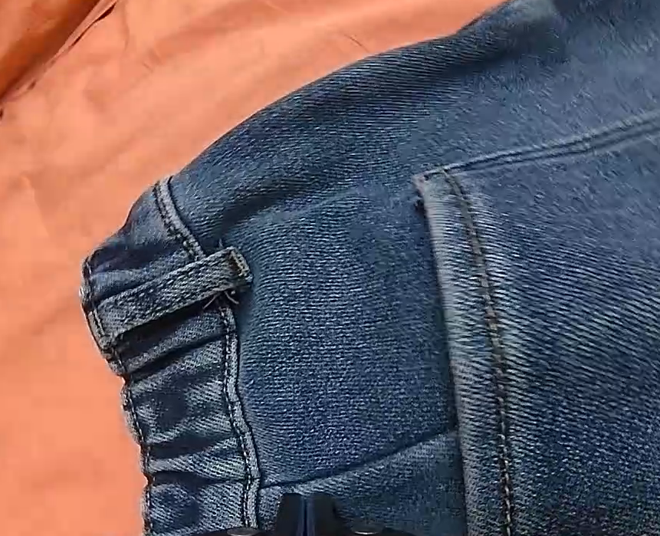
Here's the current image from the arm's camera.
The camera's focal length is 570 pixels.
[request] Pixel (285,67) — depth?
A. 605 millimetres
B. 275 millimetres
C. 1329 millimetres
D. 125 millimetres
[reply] B
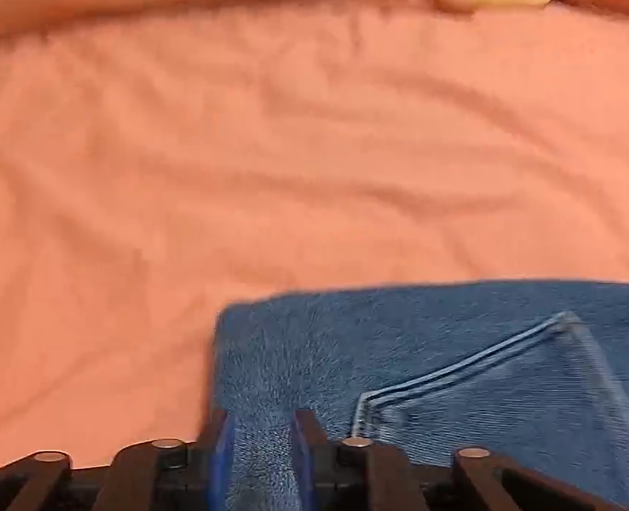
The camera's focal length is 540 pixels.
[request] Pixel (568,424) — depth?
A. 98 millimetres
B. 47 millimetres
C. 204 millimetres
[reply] C
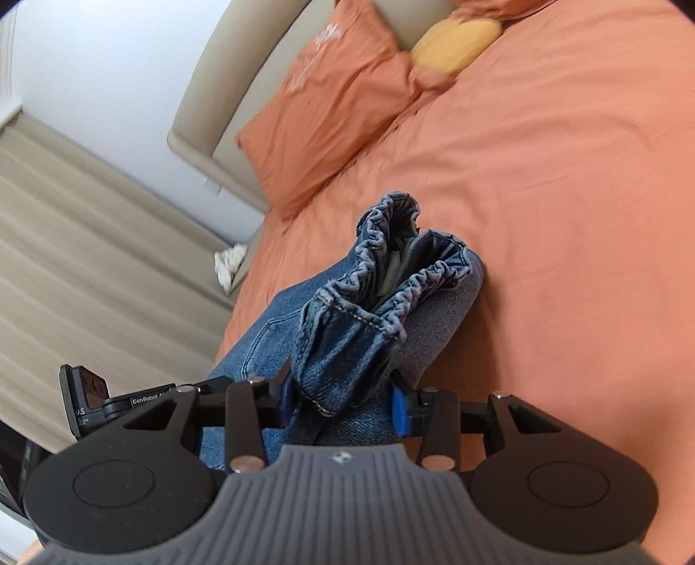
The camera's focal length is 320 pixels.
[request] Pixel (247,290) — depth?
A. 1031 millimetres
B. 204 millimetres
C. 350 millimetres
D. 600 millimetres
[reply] A
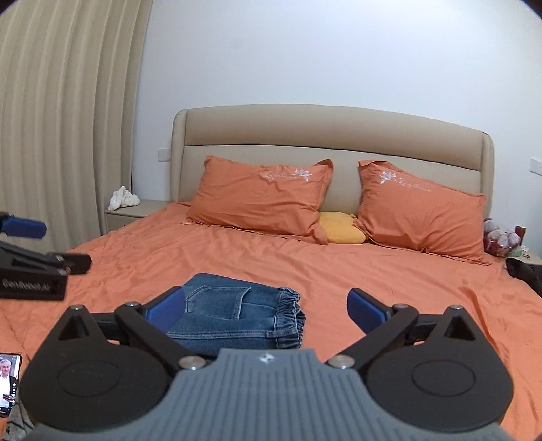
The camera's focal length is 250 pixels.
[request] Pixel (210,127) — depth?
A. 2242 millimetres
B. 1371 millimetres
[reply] B
